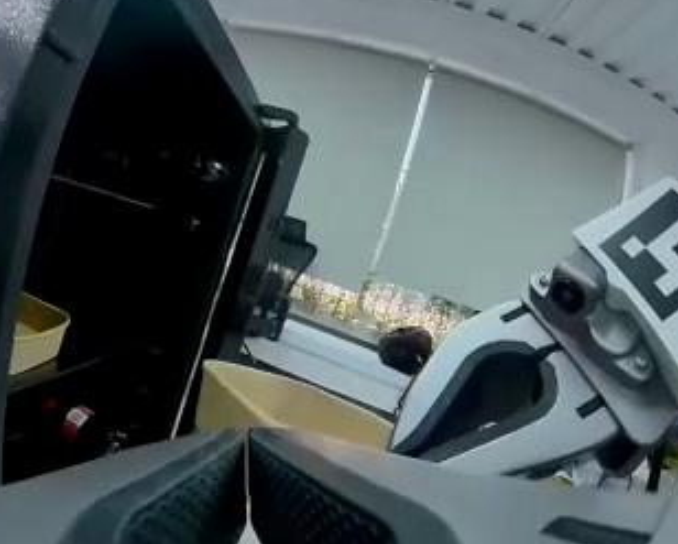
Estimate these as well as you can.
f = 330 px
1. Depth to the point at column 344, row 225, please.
Roughly 224 centimeters from the viewpoint.
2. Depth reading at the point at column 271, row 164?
It's about 40 centimeters away.
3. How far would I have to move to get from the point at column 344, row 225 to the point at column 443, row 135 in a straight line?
94 centimeters
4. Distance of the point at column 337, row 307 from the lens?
Approximately 229 centimeters.
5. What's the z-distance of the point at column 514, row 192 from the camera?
Roughly 227 centimeters from the viewpoint.
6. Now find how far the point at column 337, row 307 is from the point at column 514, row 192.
Straight line: 146 centimeters.
